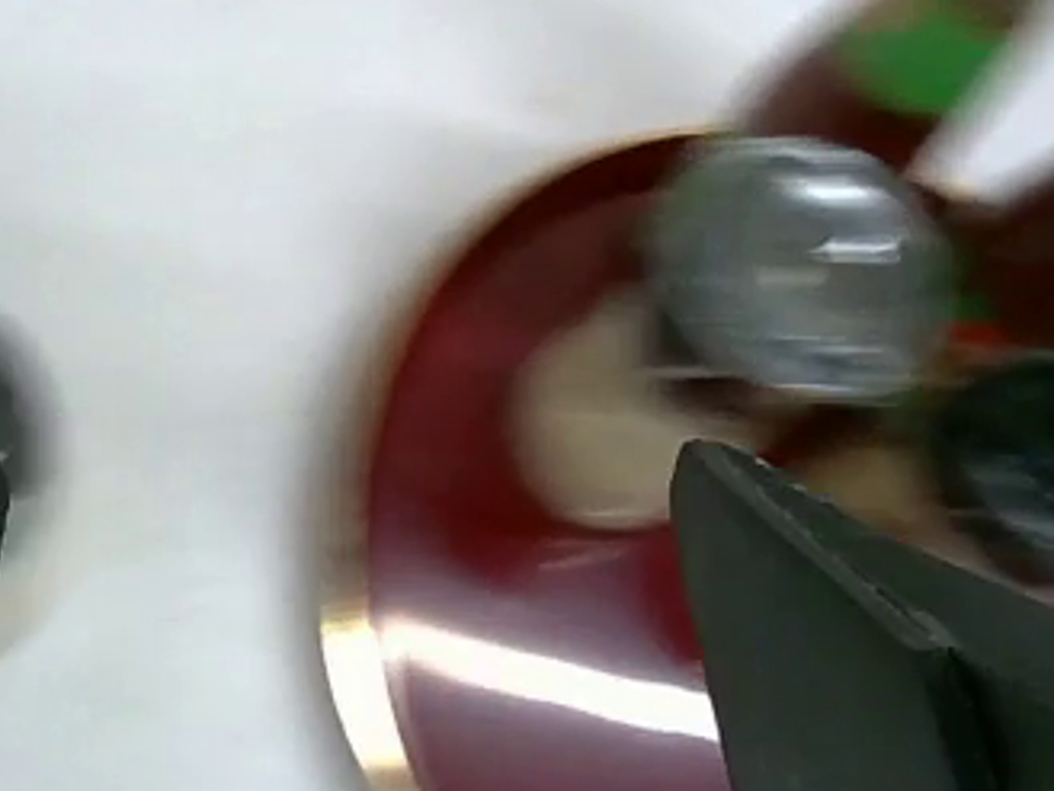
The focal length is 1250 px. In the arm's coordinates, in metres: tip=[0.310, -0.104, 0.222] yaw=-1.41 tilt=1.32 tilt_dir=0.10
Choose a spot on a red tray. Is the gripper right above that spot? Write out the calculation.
Red tray: at (514, 674)
Spot straight below the gripper: (191, 714)
Offset right in the image ≈ 0.091 m
Offset up in the image ≈ 0.013 m
Image right, in the arm's axes = (cos(yaw), sin(yaw)) = (cos(-1.41), sin(-1.41)) = (0.160, -0.987)
Image up, in the arm's axes = (-sin(yaw), cos(yaw)) = (0.987, 0.160)
Move = offset right * image right + offset up * image up = 0.091 * (0.160, -0.987) + 0.013 * (0.987, 0.160) = (0.027, -0.088) m
New position = tip + move = (0.310, -0.104) + (0.027, -0.088) = (0.337, -0.192) m
Distance to move = sqrt(0.027^2 + (-0.088)^2) = 0.092 m
Lined up (within 0.02 m)? 0.092 >= 0.02, so no
